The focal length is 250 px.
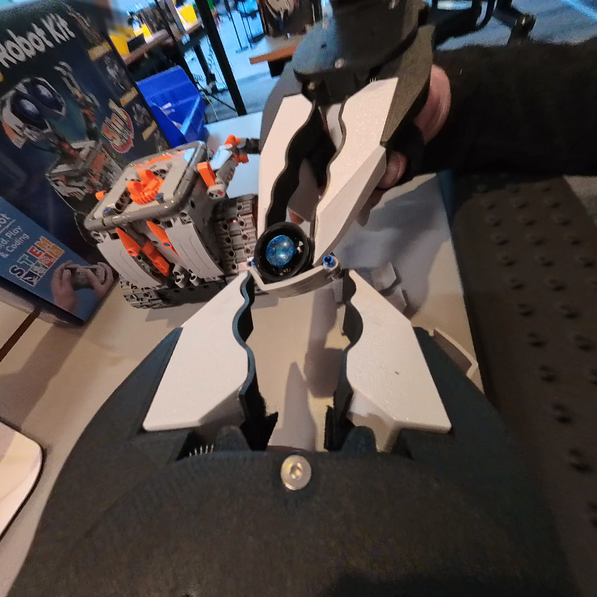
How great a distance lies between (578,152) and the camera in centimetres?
21.3

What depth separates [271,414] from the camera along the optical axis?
19.1cm

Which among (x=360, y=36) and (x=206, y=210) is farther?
(x=206, y=210)

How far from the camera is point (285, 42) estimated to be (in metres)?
1.261

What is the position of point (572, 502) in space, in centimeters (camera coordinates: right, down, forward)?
(12.9, 9.6, 11.8)

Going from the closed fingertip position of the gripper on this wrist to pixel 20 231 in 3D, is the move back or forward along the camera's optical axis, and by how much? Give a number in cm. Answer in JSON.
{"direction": "forward", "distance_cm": 8.8}

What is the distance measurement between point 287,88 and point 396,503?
0.204 metres

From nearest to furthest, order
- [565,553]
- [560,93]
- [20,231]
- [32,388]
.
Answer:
[565,553]
[560,93]
[20,231]
[32,388]

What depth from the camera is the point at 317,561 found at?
0.039m

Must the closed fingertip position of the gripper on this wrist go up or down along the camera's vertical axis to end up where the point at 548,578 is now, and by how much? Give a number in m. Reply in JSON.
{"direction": "down", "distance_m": 0.060}

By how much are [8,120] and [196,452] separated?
0.356 meters

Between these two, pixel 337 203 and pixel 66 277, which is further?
pixel 66 277

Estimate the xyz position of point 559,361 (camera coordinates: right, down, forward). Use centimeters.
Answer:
(15.5, 3.8, 14.9)

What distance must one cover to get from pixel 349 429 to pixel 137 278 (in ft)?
0.706

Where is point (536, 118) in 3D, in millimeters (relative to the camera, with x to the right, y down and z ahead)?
(192, -145, 201)

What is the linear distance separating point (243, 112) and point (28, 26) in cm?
128.5

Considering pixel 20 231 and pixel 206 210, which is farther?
pixel 20 231

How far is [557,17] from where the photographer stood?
2.139 meters

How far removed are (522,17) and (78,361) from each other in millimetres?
696

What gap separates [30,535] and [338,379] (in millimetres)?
255

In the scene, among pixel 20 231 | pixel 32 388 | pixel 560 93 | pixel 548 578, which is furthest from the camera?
pixel 32 388

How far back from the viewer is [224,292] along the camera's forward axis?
111mm

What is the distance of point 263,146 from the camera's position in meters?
0.150

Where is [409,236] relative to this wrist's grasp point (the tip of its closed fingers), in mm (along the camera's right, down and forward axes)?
(113, -48, 104)

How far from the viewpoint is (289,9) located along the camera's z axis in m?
1.242

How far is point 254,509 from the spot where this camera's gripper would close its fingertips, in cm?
12.0

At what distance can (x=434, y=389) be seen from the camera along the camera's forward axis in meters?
0.069
